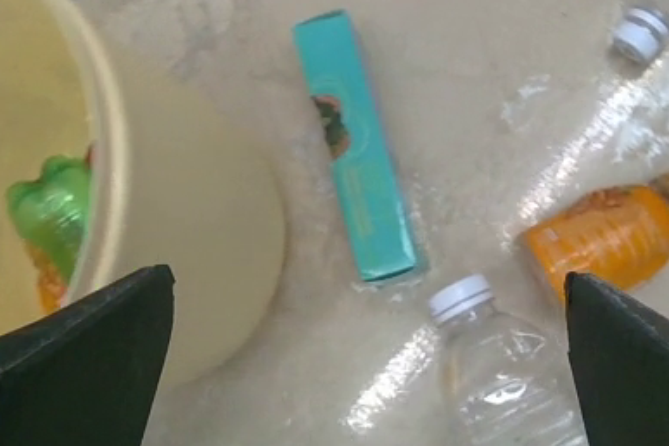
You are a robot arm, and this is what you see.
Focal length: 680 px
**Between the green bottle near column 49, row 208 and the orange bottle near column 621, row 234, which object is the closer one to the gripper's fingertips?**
The orange bottle

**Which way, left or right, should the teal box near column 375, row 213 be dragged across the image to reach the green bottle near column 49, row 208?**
Left

